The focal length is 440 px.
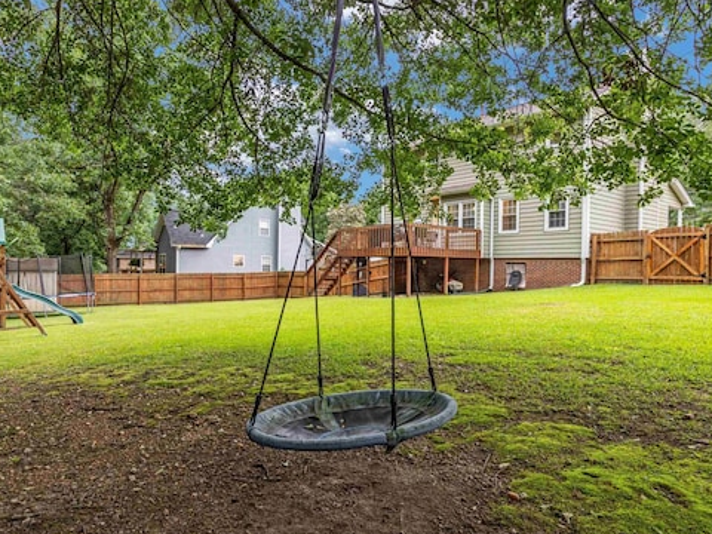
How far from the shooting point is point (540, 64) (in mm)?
4515

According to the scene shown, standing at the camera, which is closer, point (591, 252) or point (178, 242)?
point (591, 252)

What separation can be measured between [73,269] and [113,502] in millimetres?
17630

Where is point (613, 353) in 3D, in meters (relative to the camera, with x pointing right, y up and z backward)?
(2.89, -0.97, -5.19)

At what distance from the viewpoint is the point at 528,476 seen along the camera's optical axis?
263cm

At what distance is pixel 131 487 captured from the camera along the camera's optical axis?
8.36ft

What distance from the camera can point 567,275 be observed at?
1318 cm

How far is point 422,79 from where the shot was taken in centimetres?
517

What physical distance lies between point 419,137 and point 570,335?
3.41 metres

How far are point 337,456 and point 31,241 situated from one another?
17.3 metres

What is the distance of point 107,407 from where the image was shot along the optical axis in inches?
152

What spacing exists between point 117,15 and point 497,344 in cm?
579

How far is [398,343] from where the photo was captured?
6066mm

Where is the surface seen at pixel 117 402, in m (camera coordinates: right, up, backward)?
(-2.20, -1.25, -3.99)

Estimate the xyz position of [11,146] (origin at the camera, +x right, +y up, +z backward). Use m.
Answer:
(-12.72, 4.46, -15.50)

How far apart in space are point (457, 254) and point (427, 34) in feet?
33.0

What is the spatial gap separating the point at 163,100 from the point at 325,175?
7.04 feet

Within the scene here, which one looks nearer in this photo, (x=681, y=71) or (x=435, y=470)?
(x=435, y=470)

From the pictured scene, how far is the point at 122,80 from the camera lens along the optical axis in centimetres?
464

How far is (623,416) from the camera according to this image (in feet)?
11.5

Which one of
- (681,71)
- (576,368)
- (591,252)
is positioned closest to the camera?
(681,71)

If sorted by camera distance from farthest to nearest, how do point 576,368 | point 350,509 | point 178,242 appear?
1. point 178,242
2. point 576,368
3. point 350,509
